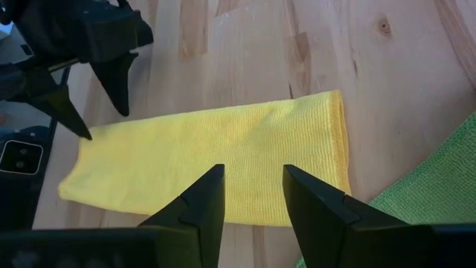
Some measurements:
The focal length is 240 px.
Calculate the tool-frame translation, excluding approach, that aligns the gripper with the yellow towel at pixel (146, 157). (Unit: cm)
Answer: left: 10.4cm; down: 5.2cm
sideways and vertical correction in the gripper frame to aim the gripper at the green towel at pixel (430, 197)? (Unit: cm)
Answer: right: 11.1cm; down: 3.4cm
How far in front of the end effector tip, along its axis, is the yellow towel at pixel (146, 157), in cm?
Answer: 12.6cm
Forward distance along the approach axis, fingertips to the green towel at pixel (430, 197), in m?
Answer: 0.031m
